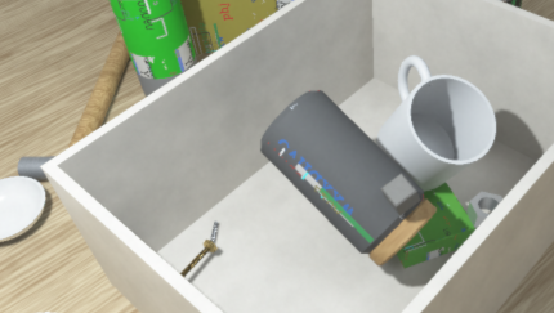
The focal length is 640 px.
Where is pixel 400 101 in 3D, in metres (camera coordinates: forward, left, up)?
(0.755, -0.148, 0.067)

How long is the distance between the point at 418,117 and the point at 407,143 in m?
0.10

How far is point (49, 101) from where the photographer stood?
841 mm

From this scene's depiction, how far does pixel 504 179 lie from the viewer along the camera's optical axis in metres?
0.65

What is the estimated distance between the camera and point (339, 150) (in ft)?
1.74

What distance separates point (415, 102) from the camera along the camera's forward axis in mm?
612

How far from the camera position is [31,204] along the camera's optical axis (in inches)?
28.14

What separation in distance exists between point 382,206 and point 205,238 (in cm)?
21.2

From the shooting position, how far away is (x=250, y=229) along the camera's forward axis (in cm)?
65.3

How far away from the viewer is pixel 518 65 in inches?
23.86

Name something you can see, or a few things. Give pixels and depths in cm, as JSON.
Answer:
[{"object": "jar", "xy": [343, 175], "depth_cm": 52.6}, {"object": "mug", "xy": [438, 124], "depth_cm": 64.2}, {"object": "bowl", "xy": [3, 209], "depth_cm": 71.6}, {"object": "cube", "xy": [401, 195], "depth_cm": 49.5}]

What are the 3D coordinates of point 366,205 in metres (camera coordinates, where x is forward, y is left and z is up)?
(0.521, -0.074, -0.040)

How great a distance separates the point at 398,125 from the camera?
1.853ft
